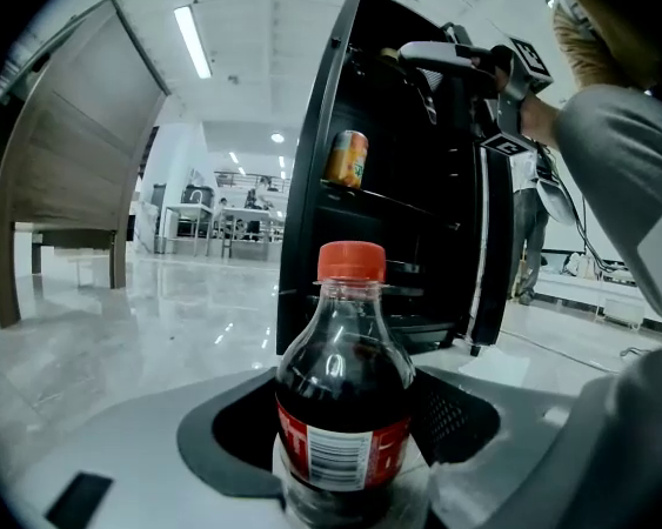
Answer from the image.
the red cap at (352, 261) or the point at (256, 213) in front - The red cap at (352, 261)
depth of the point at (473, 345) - 254 mm
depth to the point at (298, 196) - 201 mm
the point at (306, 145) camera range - 198 mm
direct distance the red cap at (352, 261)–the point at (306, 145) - 185 mm
